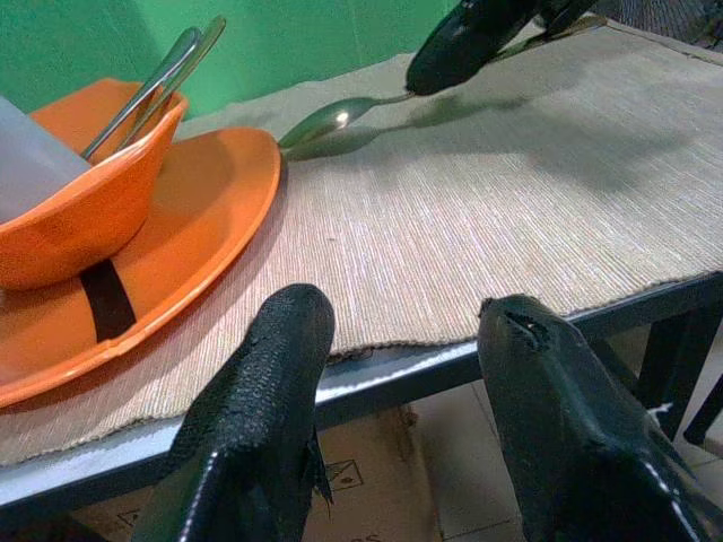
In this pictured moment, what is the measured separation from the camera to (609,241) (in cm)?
17.6

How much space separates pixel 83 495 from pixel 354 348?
11.1 centimetres

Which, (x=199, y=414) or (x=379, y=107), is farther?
(x=379, y=107)

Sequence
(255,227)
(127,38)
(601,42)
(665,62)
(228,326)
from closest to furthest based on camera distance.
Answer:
(228,326)
(255,227)
(665,62)
(601,42)
(127,38)

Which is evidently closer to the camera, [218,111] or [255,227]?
[255,227]

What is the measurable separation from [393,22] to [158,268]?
297 millimetres

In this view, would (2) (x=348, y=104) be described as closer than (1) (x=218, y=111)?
Yes

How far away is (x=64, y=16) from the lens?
34.5 centimetres

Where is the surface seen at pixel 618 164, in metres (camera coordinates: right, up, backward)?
(0.118, 0.052, -0.209)

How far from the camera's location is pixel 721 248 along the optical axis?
16.0 cm

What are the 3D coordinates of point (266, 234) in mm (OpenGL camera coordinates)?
(-51, 22, -238)

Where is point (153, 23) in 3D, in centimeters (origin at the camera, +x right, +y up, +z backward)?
(-16.7, 20.2, -35.8)

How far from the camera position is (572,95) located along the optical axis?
266mm

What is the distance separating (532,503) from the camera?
0.243ft

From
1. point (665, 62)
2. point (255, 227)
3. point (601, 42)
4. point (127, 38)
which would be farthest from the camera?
point (127, 38)

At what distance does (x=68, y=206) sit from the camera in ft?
0.598

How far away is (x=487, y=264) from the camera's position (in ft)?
0.601

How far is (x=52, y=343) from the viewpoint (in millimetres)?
203

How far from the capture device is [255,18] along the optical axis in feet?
1.212

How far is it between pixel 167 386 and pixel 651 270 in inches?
7.27

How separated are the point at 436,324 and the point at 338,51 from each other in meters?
0.318

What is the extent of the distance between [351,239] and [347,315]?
49 millimetres

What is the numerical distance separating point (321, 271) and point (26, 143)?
148 mm
